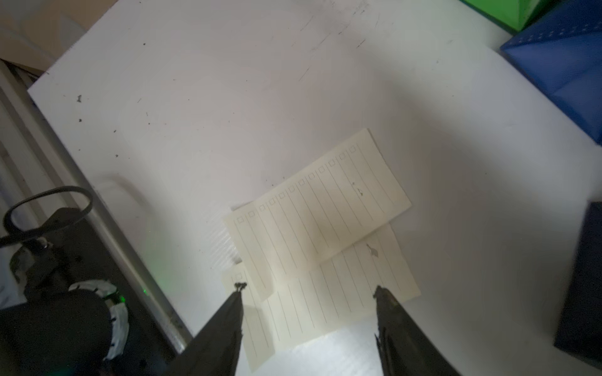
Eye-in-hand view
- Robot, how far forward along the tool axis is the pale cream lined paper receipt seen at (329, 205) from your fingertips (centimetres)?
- 8.4 centimetres forward.
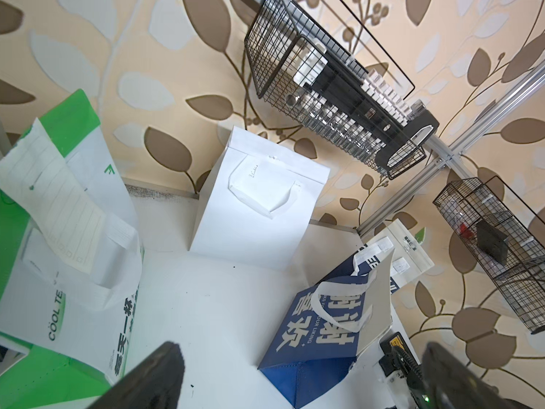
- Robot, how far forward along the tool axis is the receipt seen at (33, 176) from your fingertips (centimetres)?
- 11.9 centimetres forward.
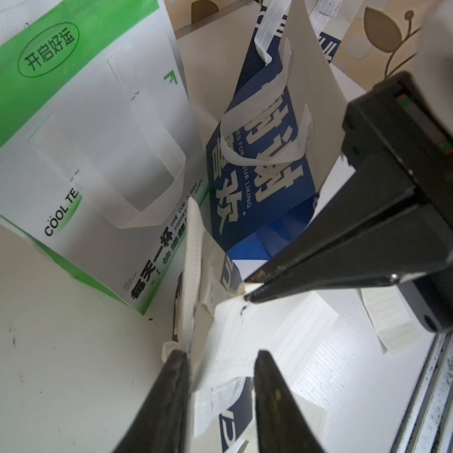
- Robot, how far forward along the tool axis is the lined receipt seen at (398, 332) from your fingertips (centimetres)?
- 22.5 centimetres forward.
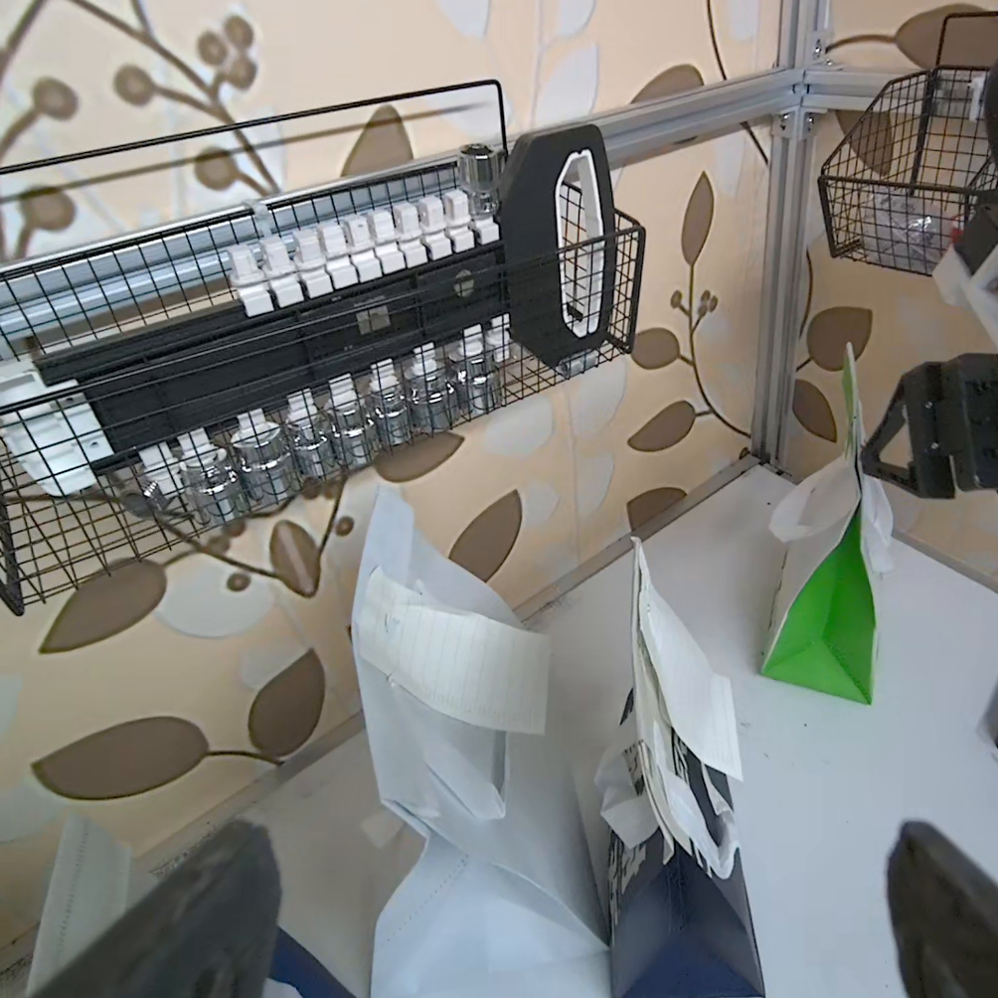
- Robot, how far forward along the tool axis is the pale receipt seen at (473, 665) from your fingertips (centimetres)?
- 28.1 centimetres forward.
